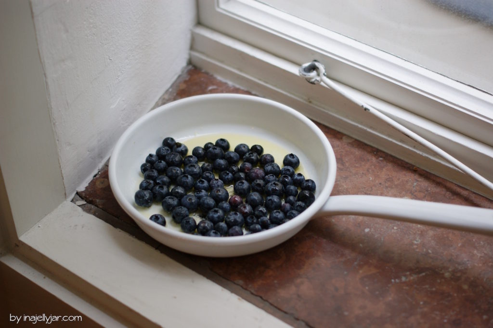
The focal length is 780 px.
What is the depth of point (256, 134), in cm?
78.4
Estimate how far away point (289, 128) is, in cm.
76.7
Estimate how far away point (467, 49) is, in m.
0.737
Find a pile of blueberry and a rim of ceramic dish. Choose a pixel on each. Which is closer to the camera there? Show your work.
Pile of blueberry: pixel (211, 181), depth ≈ 71.6 cm
Rim of ceramic dish: pixel (237, 240), depth ≈ 63.6 cm
Comparison: 63.6 < 71.6
Answer: rim of ceramic dish
